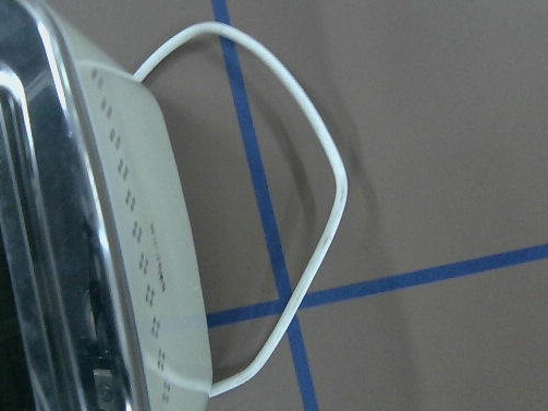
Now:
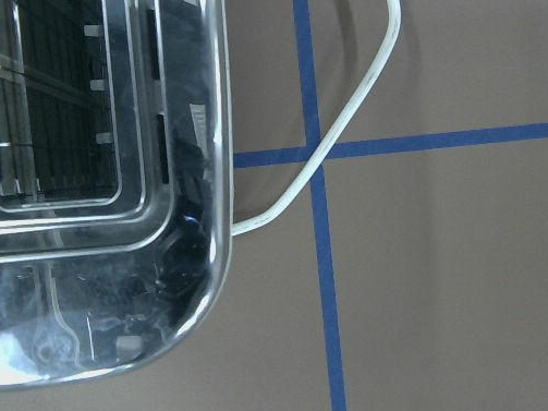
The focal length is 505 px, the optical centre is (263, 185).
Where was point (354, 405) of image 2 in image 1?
out of view
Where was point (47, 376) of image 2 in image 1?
out of view
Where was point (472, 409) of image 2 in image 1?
out of view
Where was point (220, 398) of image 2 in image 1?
out of view
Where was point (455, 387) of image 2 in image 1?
out of view
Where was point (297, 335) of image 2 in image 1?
out of view
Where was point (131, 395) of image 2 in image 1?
out of view
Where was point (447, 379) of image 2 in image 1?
out of view
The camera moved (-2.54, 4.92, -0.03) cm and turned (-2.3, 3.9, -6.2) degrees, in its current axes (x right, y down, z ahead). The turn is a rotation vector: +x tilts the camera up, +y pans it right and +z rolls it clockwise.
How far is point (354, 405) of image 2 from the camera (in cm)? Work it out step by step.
In image 1: out of view, so can't triangulate
Depth by eye ~ 34.5 cm
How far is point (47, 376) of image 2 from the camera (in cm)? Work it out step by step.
In image 1: out of view, so can't triangulate
Depth by eye ~ 15.3 cm
